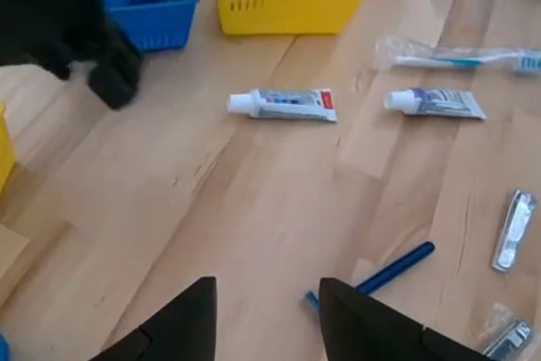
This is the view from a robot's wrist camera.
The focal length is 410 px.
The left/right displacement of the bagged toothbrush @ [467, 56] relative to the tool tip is twenty-three centimetres right.
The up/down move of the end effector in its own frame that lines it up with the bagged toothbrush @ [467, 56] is eight centimetres up.
